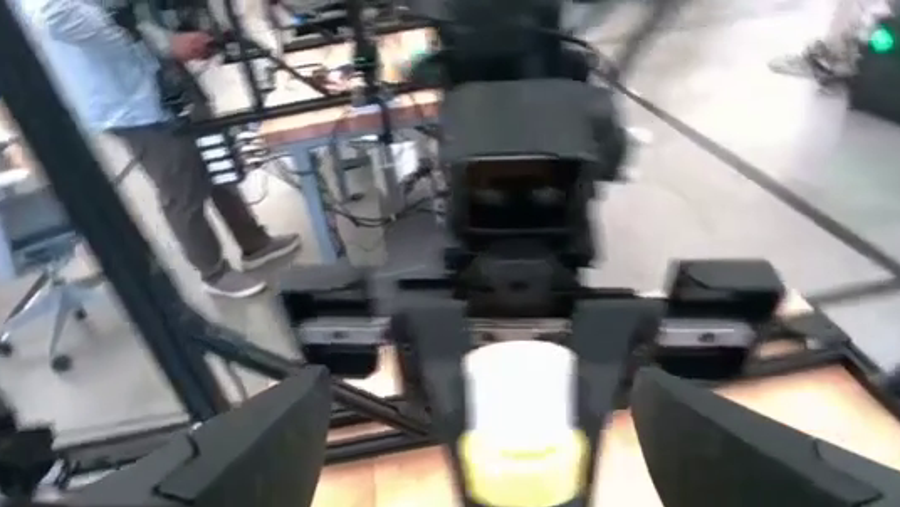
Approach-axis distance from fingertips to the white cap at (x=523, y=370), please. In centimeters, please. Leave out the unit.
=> 3.2
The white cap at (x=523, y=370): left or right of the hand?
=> right
